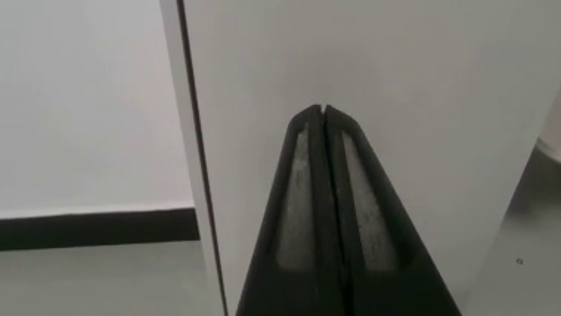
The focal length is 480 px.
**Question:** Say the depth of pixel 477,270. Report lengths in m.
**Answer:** About 0.394m.

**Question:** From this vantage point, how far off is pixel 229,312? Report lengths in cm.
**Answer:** It's roughly 38.1cm from the lens.

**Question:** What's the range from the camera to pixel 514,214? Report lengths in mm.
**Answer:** It's about 562mm away.

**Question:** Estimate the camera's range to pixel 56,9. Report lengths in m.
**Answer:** Estimated at 0.461m.

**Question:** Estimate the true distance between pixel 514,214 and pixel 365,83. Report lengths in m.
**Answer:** Around 0.394m, point to point.

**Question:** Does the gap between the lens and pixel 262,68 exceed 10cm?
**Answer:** Yep

